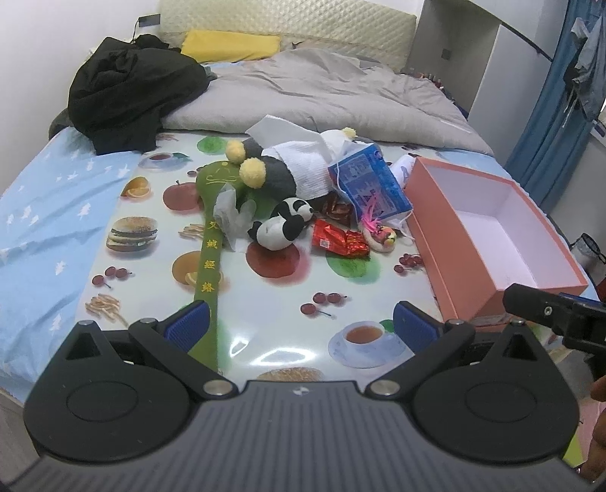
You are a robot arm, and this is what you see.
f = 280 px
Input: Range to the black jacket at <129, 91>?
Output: 565mm
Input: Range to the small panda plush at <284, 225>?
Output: 427mm
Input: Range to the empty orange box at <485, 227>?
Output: 599mm
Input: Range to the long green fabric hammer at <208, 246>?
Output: 402mm
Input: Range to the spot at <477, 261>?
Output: 336mm
